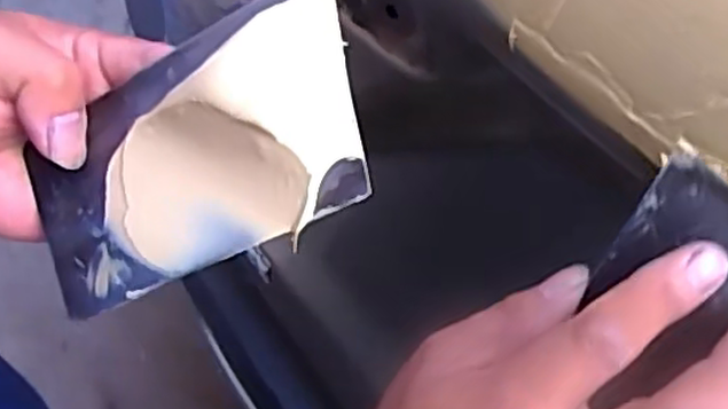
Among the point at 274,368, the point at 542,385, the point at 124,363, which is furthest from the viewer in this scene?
the point at 124,363

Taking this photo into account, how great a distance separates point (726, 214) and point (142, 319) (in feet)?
4.27

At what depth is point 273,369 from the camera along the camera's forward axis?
74.6 cm

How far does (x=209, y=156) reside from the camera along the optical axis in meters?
0.27

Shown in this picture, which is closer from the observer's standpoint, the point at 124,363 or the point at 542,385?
the point at 542,385

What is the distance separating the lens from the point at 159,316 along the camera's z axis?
4.707ft

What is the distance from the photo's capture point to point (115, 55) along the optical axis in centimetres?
28.7

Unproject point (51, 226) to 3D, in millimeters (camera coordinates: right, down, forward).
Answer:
(-117, 8, 295)

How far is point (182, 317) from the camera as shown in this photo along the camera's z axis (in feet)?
4.72

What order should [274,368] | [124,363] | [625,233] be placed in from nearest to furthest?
1. [625,233]
2. [274,368]
3. [124,363]

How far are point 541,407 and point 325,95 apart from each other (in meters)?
0.12

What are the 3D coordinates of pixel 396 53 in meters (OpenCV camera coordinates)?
(0.015, -0.070, 0.384)

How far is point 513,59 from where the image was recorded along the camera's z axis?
0.31 m

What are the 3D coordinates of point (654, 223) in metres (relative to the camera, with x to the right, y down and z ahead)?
(0.094, 0.007, 0.266)

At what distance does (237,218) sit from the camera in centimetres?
25.9

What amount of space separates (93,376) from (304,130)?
1.29 metres

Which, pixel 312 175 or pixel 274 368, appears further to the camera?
pixel 274 368

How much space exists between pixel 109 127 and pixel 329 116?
3.56 inches

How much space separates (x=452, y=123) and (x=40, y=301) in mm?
1223

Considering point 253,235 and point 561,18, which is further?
point 561,18

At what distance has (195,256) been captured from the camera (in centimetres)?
26.6

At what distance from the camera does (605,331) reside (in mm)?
244
